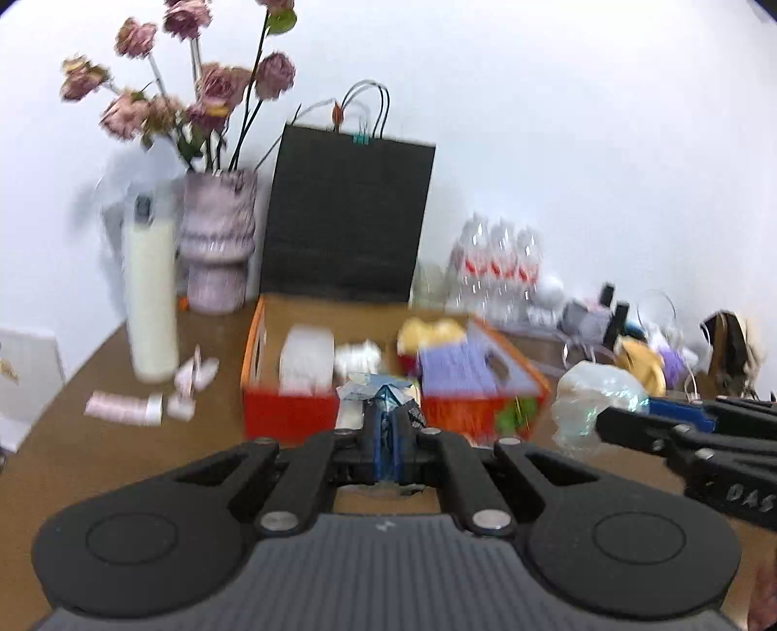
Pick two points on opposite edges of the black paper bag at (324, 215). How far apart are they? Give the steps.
Real size ≈ 24.9 cm
Edge pixels: (268, 207), (421, 229)
Apparent size = √((421 - 268)² + (229 - 207)²) = 155 px
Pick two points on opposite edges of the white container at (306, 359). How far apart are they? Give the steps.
Real size ≈ 6.6 cm
Edge pixels: (280, 358), (334, 361)
Apparent size = √((334 - 280)² + (361 - 358)²) = 54 px
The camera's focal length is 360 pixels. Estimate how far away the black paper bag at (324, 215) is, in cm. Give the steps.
Depth = focal length × real size / apparent size = 360 × 24.9 / 155 = 57.8 cm
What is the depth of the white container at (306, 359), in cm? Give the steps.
Depth = focal length × real size / apparent size = 360 × 6.6 / 54 = 44.0 cm
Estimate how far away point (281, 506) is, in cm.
6.3
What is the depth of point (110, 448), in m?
0.262
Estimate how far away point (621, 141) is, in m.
0.669
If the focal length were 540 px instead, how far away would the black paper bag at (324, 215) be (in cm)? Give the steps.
Depth = focal length × real size / apparent size = 540 × 24.9 / 155 = 86.7 cm
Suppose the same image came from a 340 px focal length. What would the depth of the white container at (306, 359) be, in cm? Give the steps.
Depth = focal length × real size / apparent size = 340 × 6.6 / 54 = 41.6 cm
